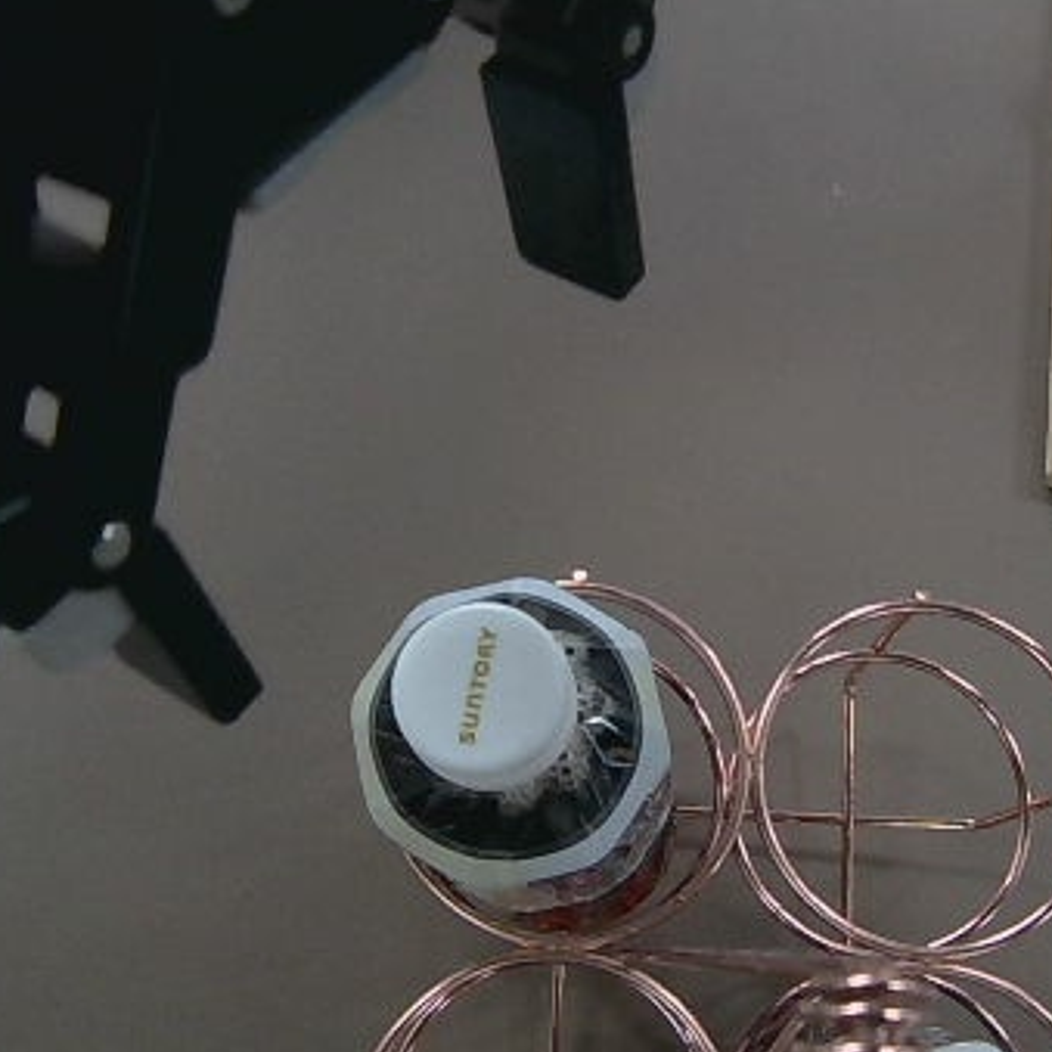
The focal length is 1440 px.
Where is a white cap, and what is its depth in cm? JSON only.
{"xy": [485, 690], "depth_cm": 27.5}
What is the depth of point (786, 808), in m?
0.48
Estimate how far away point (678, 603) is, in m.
0.49
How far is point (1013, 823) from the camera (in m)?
0.49
